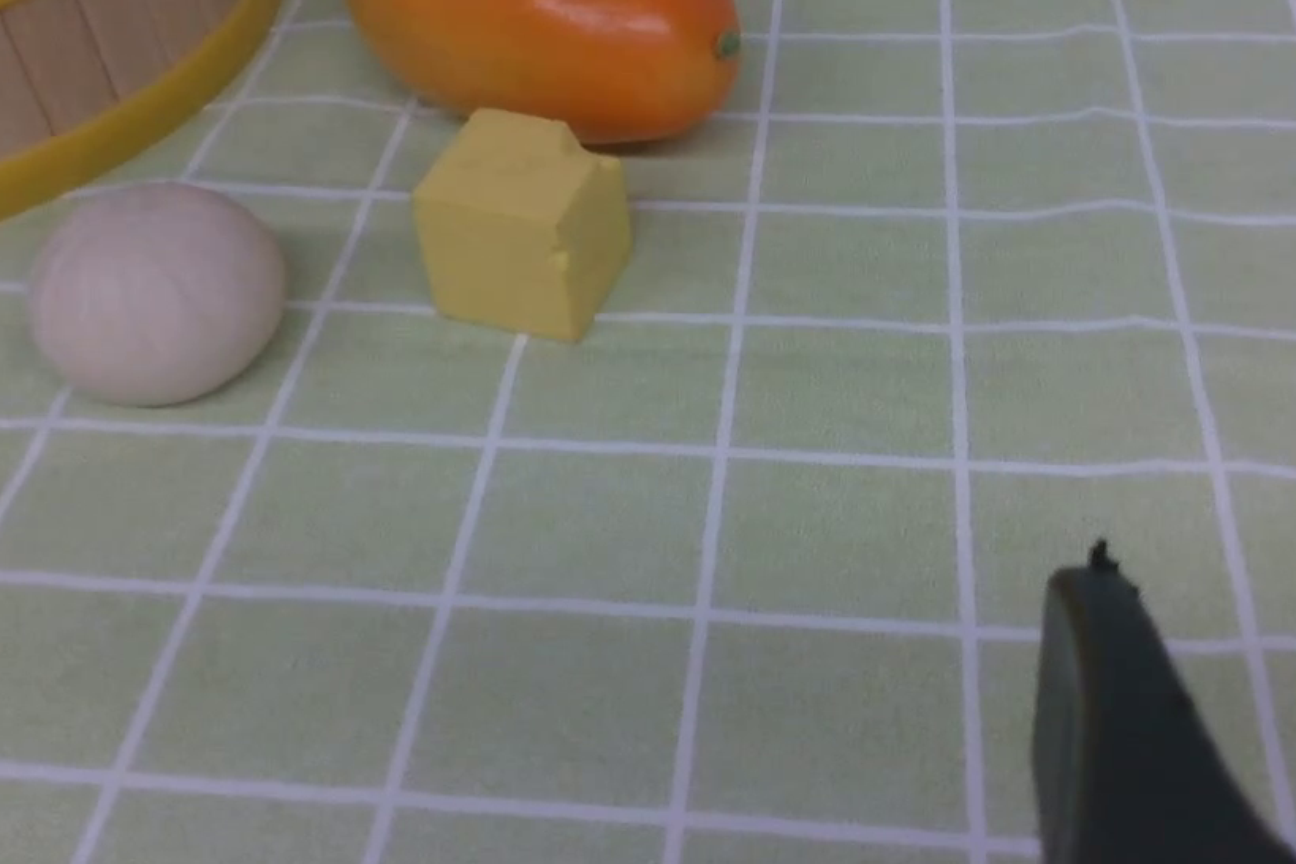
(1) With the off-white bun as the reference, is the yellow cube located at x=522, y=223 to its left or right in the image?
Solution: Right
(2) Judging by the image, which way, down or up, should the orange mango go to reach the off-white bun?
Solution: Down
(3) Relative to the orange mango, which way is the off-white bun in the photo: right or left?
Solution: Left
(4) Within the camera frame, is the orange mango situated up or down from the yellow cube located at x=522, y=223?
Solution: Up
